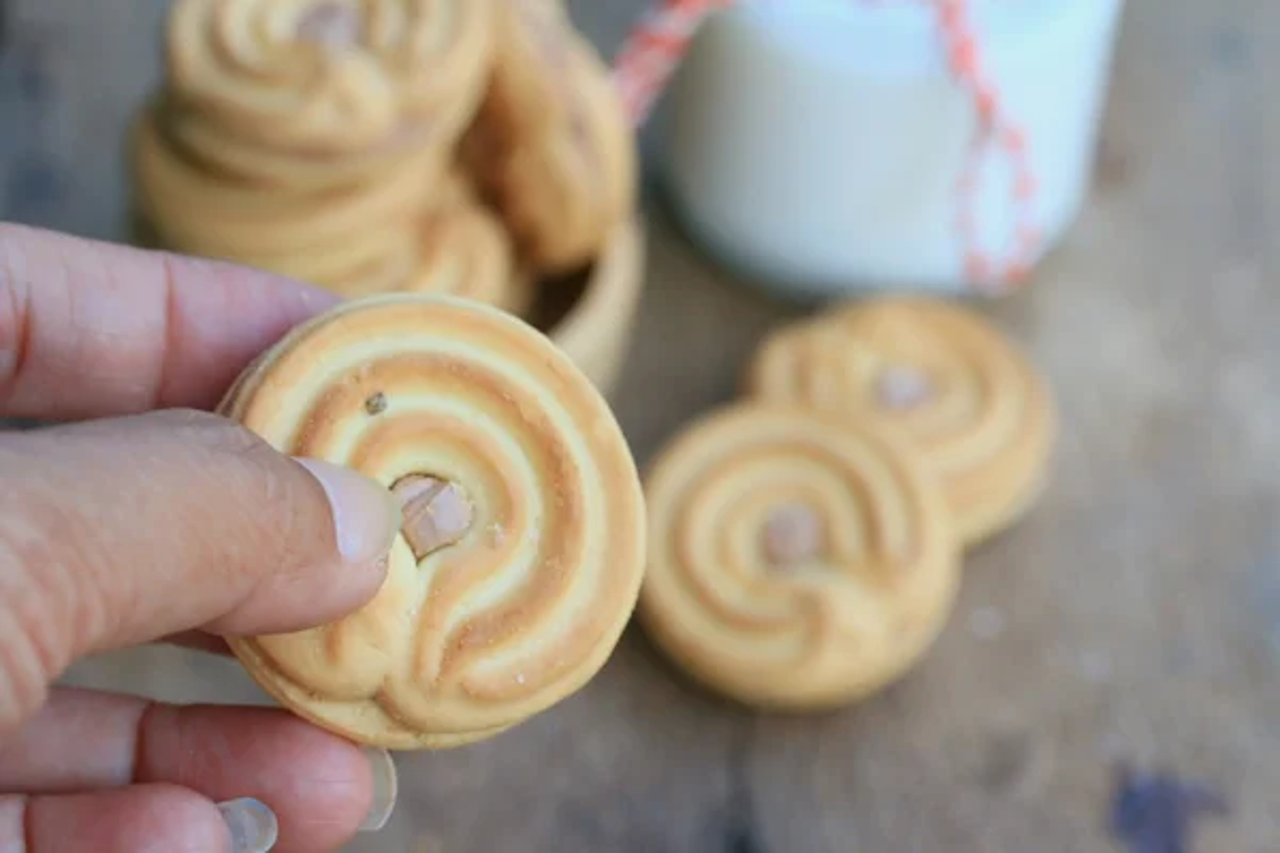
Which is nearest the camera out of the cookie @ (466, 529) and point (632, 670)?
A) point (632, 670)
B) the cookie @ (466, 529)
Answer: B)
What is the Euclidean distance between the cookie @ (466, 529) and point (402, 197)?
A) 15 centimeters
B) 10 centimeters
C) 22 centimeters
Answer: B)
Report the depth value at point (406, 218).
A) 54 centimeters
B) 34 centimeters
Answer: B)
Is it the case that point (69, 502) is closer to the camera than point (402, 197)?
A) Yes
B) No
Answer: A)
